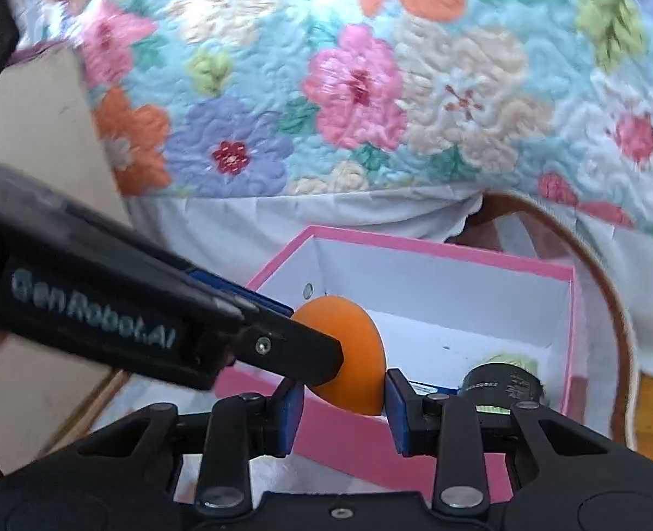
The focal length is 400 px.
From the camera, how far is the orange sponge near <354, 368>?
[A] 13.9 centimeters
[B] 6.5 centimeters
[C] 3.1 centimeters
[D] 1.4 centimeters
[A]
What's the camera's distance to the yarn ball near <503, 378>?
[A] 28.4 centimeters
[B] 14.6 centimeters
[A]
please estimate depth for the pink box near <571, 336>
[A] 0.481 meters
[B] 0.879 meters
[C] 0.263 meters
[C]
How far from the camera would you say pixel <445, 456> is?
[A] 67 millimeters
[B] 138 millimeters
[A]
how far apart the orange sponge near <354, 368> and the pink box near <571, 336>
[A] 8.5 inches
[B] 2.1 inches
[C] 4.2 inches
[A]
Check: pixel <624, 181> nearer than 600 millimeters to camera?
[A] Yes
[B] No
[A]
